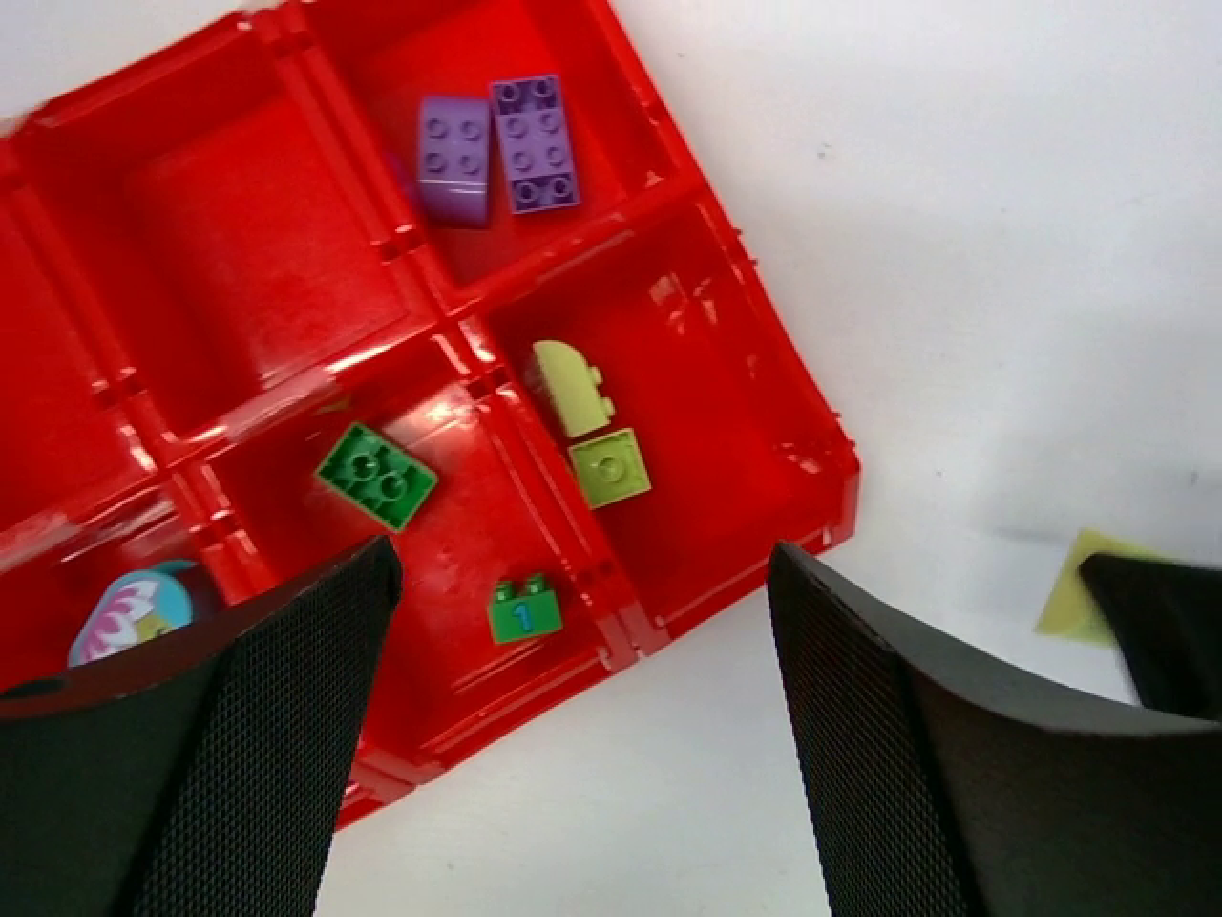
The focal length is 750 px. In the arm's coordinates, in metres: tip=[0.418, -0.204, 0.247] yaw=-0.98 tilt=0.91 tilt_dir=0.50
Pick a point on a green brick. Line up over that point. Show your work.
Green brick: pixel (367, 469)
Going straight down, the gripper lands at: (555, 516)
Error right in the image ≈ -0.086 m
Error up in the image ≈ 0.018 m
Image right, in the arm's axes = (cos(yaw), sin(yaw)) = (cos(-0.98), sin(-0.98)) = (0.557, -0.830)
Image up, in the arm's axes = (-sin(yaw), cos(yaw)) = (0.830, 0.557)
Move = error right × image right + error up × image up = -0.086 × (0.557, -0.830) + 0.018 × (0.830, 0.557) = (-0.033, 0.081) m
Goal = tip + move = (0.418, -0.204) + (-0.033, 0.081) = (0.385, -0.123) m
Distance to move = √((-0.033)² + 0.081²) = 0.087 m
Lined up to begin with (within 0.02 m)? 0.087 ≥ 0.02, so no
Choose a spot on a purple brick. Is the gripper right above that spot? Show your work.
Purple brick: pixel (527, 106)
Going straight down, the gripper lands at: (555, 516)
Error right in the image ≈ -0.014 m
Error up in the image ≈ 0.193 m
Image right, in the arm's axes = (cos(yaw), sin(yaw)) = (cos(-0.98), sin(-0.98)) = (0.557, -0.830)
Image up, in the arm's axes = (-sin(yaw), cos(yaw)) = (0.830, 0.557)
Move = error right × image right + error up × image up = -0.014 × (0.557, -0.830) + 0.193 × (0.830, 0.557) = (0.152, 0.119) m
Goal = tip + move = (0.418, -0.204) + (0.152, 0.119) = (0.570, -0.085) m
Distance to move = √(0.152² + 0.119²) = 0.193 m
Lined up (within 0.02 m)? 0.193 ≥ 0.02, so no
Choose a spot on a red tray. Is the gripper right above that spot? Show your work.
Red tray: pixel (231, 287)
Going straight down, the gripper lands at: (555, 516)
Error right in the image ≈ -0.156 m
Error up in the image ≈ 0.106 m
Image right, in the arm's axes = (cos(yaw), sin(yaw)) = (cos(-0.98), sin(-0.98)) = (0.557, -0.830)
Image up, in the arm's axes = (-sin(yaw), cos(yaw)) = (0.830, 0.557)
Move = error right × image right + error up × image up = -0.156 × (0.557, -0.830) + 0.106 × (0.830, 0.557) = (0.001, 0.189) m
Goal = tip + move = (0.418, -0.204) + (0.001, 0.189) = (0.419, -0.015) m
Distance to move = √(0.001² + 0.189²) = 0.189 m
Lined up (within 0.02 m)? 0.189 ≥ 0.02, so no
